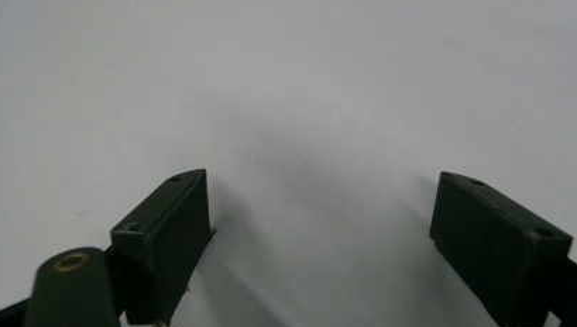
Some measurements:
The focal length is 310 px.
Say whether point <446, 107> sits closer to the lens than point <517, 26> does.
yes
Which object lies further away from the lens, point <380, 103> or point <131, 26>?
point <131, 26>
Please determine how far apart point <222, 261> and point <517, 26> are. A rough figure will do.
about 0.19 m
Point <446, 107> from point <131, 26>, distance? A rough figure will do.
about 0.17 m
depth from camera for point <222, 261>
A rough figure will do.
about 0.10 m
Point <241, 319> or point <553, 261>: which one is nearer the camera?
point <553, 261>
how far between point <241, 319> and point <380, 103>
A rough figure will do.
about 0.11 m
